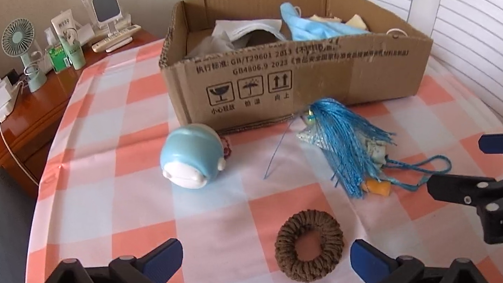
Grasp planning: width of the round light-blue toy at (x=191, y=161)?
2 inches.
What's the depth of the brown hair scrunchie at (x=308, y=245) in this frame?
7 inches.
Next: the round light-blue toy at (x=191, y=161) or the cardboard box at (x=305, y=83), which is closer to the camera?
The round light-blue toy.
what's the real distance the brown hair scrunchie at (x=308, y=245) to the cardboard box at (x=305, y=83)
5 inches.
